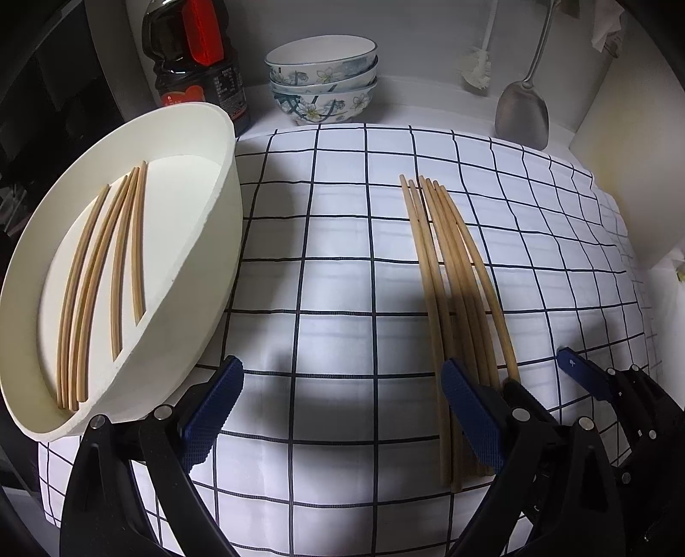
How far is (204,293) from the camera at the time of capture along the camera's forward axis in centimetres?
11.0

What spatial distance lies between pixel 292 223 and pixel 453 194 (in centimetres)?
14.4

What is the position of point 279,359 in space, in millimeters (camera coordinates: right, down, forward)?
(-37, 43, 147)

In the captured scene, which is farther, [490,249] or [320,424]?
[490,249]

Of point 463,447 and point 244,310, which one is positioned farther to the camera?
point 244,310

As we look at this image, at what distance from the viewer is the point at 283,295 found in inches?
6.53

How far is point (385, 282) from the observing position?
17.2 cm

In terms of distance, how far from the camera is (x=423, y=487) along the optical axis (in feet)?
0.370

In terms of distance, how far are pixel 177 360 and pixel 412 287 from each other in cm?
14.7

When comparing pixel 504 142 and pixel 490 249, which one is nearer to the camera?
pixel 490 249

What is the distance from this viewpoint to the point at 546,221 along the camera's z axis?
20.4 centimetres

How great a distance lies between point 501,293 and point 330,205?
5.84 inches

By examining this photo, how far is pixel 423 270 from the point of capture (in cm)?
17.5

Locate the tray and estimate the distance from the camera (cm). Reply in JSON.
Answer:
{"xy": [192, 300], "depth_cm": 10.1}

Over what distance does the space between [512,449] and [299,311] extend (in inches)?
5.35

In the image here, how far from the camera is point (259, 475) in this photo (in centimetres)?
11.4

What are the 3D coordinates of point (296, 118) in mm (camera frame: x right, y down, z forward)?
(-48, -178, 233)

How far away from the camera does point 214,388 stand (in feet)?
0.268
